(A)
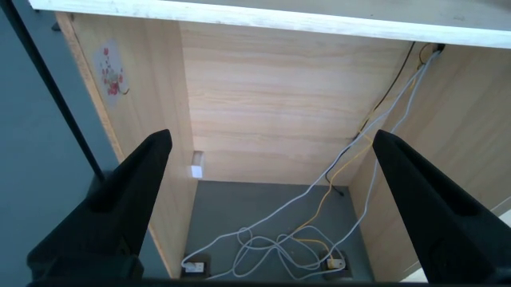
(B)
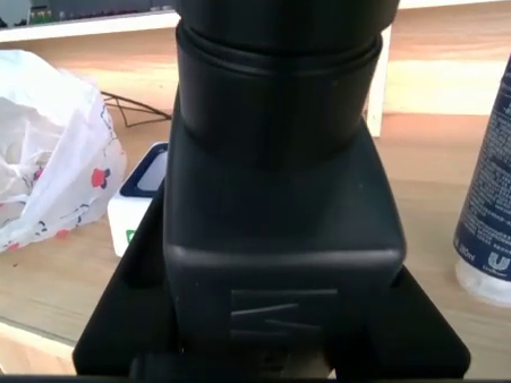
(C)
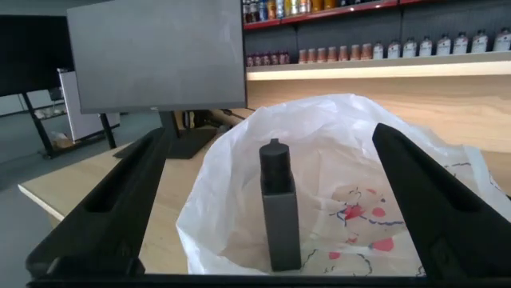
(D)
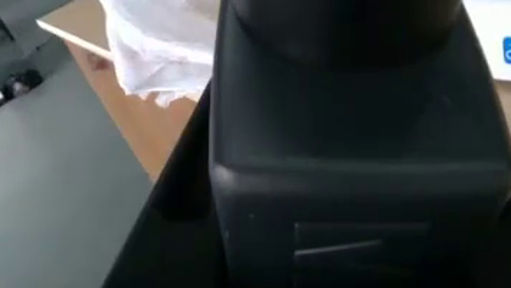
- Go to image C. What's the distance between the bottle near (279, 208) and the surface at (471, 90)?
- 0.438 m
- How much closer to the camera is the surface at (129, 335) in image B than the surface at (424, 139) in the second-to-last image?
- 0.228 m
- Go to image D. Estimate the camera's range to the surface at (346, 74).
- 0.066 m
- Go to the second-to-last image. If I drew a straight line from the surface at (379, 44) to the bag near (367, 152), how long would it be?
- 1.684 m
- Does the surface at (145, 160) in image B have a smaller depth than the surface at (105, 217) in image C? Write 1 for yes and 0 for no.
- 0
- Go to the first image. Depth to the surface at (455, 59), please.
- 0.692 m
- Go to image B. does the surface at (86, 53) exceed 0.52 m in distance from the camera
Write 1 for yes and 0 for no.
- 1
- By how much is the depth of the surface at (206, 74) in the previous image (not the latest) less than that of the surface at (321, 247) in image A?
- 0.434 m
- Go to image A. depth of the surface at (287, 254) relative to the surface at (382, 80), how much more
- 0.180 m
